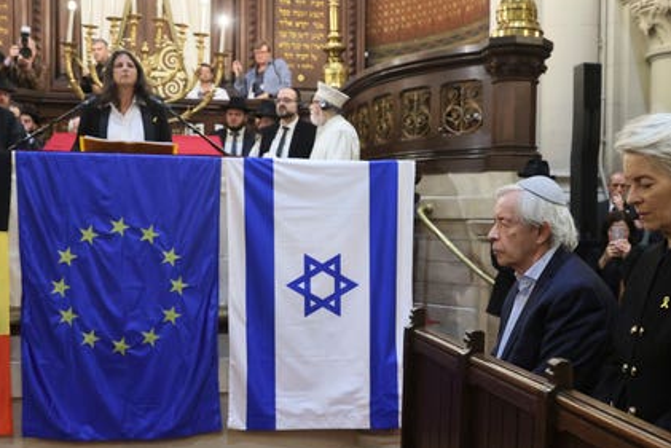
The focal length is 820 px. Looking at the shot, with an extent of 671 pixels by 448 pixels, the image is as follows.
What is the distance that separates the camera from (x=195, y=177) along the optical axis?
12.9 feet

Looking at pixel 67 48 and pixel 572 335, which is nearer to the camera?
pixel 572 335

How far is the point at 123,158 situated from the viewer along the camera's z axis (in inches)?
152

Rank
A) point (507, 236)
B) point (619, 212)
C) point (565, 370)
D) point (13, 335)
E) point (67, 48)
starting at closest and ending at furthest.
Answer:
point (565, 370) < point (507, 236) < point (13, 335) < point (619, 212) < point (67, 48)

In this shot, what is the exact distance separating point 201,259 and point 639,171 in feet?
7.90

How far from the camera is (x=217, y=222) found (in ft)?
13.0

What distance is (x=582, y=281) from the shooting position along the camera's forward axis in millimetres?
2238

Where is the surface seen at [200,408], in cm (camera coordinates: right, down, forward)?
(-65, 88, 391)

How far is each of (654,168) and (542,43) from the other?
11.6 ft

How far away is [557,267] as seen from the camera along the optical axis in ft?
7.79

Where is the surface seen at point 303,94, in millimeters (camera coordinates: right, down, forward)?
(-446, -1813, 11666)

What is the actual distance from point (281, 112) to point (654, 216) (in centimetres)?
467

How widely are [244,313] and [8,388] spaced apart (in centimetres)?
111

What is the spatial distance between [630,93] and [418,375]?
520 centimetres

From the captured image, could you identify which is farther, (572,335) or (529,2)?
(529,2)

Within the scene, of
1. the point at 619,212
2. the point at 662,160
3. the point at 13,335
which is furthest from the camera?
the point at 619,212

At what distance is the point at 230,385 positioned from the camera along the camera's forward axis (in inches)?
154

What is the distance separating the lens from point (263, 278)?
394 centimetres

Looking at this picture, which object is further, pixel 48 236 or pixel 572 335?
pixel 48 236

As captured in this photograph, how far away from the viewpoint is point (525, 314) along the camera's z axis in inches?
92.5

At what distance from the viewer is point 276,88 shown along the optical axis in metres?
10.3

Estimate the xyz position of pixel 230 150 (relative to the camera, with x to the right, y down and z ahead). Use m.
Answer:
(-0.95, -0.66, 7.48)

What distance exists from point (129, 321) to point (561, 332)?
7.43ft
